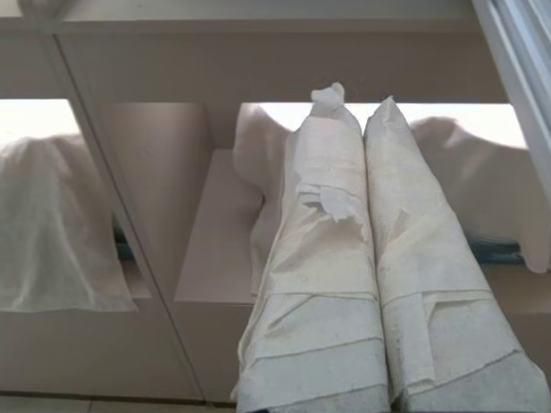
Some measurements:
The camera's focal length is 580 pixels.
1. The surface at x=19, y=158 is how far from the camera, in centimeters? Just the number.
87.6
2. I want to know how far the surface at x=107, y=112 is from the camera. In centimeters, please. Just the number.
66.9
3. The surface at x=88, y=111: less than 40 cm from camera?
No.
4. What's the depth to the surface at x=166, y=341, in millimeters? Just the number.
1023
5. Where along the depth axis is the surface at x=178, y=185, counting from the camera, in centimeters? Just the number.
91.6
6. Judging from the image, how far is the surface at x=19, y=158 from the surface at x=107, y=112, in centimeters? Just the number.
28.0
